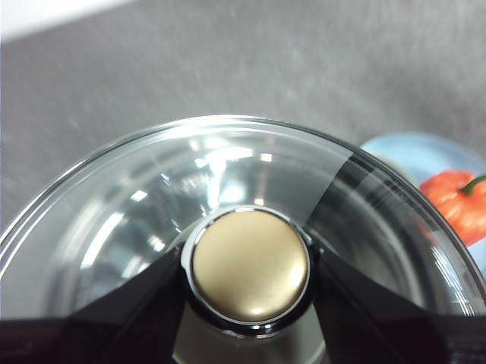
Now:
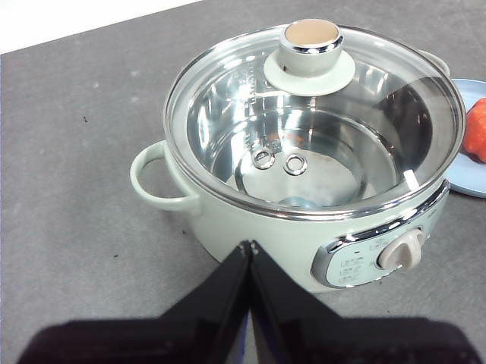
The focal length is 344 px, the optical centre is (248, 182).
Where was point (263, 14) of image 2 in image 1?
[172, 31]
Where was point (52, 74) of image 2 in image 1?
out of view
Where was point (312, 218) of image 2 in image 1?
out of view
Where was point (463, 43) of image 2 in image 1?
[398, 73]
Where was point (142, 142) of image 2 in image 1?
hidden
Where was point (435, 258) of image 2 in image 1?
out of view
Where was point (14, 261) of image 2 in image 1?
out of view
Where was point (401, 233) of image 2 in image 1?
out of view
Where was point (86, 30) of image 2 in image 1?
out of view
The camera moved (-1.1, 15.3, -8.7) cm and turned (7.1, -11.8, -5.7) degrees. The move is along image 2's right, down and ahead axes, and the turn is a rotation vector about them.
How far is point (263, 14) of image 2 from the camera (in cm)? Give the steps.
Same point in image 1: (172, 31)
Lens distortion: small
Without the rotation = (172, 31) rotated by (-7.1, 11.8, 5.7) degrees = (258, 79)
Disparity in y = 79 - 14 = 65 px
Pixels from centre = 79 - 182 = -103 px
Depth = (focal length · move down - pixels from centre · move ahead) / disparity = (344 · 15.3 - (-103) · (-8.7)) / 65 = (5263.2 - 896.1) / 65 = 4367.1 / 65 = 67.2 cm
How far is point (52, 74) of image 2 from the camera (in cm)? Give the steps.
Same point in image 1: out of view, so can't triangulate
Depth by eye ≈ 59.0 cm
